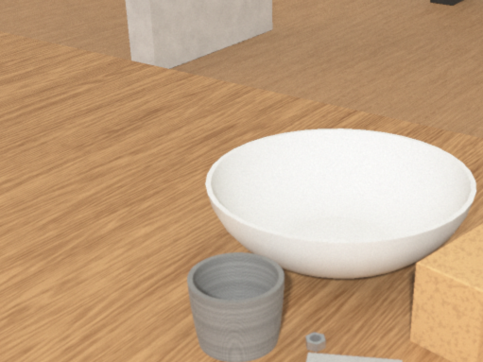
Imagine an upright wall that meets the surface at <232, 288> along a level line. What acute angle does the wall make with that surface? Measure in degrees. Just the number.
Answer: 6
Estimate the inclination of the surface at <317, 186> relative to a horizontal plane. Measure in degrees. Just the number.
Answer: 41
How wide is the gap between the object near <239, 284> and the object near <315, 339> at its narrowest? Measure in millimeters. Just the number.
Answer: 14
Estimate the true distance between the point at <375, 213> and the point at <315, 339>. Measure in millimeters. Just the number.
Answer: 146
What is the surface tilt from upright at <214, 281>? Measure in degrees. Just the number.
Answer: 4
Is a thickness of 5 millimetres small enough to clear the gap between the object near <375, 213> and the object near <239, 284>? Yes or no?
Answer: Yes
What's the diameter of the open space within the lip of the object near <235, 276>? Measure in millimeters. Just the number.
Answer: 44
